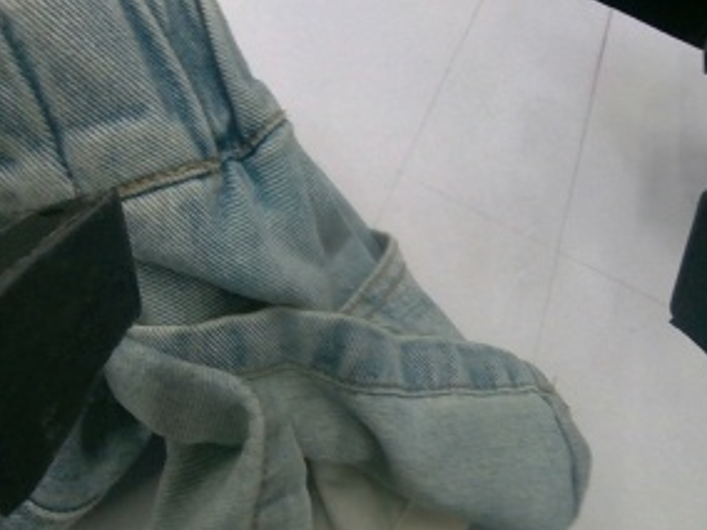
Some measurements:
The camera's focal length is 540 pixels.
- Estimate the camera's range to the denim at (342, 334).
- About 136mm
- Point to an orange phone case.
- Not visible
